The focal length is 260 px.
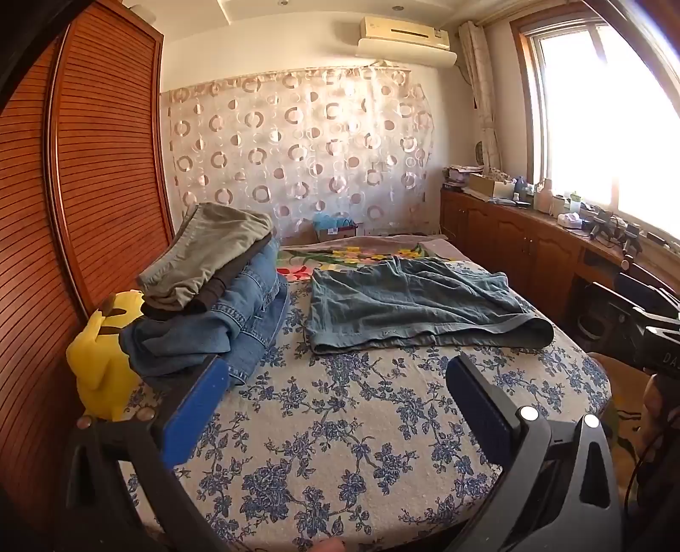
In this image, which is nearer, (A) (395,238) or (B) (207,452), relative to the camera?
(B) (207,452)

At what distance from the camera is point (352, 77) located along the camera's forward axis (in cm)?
166.9

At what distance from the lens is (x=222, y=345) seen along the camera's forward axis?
0.259 metres

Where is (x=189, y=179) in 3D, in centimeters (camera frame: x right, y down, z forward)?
(-124.6, -86.1, 181.1)

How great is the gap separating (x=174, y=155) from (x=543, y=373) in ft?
8.175

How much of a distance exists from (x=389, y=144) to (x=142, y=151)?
5.984ft

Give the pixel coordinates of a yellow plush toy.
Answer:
(104,361)

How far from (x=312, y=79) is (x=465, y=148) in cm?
151.7

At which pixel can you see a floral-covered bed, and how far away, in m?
[340,446], 0.216 m

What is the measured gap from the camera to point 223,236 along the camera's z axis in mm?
334

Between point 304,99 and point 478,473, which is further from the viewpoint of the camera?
point 304,99

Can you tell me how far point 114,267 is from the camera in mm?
682

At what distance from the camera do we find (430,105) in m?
1.832

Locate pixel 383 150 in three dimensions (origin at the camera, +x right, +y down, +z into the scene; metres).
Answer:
(0.376, -1.104, 1.976)

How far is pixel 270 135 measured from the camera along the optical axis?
71.04 inches

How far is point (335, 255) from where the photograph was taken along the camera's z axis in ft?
4.527

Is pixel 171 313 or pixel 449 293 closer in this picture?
pixel 171 313

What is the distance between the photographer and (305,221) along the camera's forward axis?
85.03 inches

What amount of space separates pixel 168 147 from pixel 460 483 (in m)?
2.515
